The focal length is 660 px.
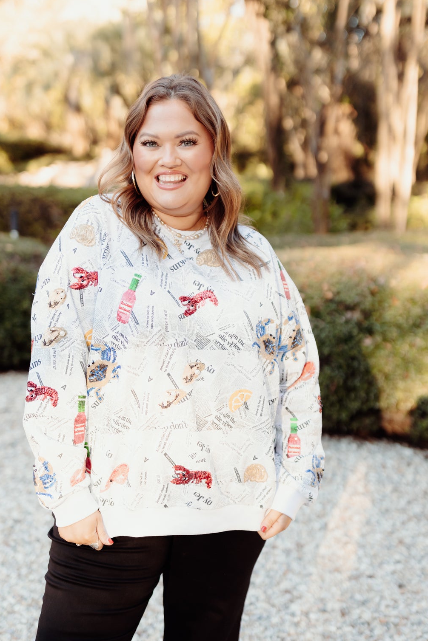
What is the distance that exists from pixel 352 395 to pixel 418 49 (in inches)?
262

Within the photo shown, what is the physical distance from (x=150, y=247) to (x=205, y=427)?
0.43 metres

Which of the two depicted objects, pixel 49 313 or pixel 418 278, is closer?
pixel 49 313

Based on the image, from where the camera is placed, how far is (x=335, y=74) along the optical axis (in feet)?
30.6

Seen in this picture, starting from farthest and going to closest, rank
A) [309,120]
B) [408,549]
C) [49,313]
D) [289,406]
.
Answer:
[309,120] > [408,549] > [289,406] > [49,313]

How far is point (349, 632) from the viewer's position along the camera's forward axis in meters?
2.66

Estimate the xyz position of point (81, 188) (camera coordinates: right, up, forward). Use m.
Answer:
(-1.96, 1.96, 9.72)

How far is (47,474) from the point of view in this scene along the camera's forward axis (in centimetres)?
135

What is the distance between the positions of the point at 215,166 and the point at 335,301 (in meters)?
2.93

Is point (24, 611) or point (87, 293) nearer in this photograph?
point (87, 293)

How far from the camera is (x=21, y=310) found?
5411mm

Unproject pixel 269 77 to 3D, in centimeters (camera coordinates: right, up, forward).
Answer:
(99, 435, 1189)

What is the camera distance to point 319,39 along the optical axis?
11.8m

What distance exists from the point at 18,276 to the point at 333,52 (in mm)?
6531

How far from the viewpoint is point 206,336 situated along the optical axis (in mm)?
1484

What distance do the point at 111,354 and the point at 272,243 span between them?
19.0 ft

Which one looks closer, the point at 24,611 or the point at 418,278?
the point at 24,611

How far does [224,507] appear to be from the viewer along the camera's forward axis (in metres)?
1.50

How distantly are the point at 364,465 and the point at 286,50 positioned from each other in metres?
11.1

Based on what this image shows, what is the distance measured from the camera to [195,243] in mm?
1589

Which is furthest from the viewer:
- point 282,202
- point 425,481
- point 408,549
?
point 282,202

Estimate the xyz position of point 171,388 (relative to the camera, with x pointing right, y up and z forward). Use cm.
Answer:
(-9, -15, 144)

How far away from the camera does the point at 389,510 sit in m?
3.69
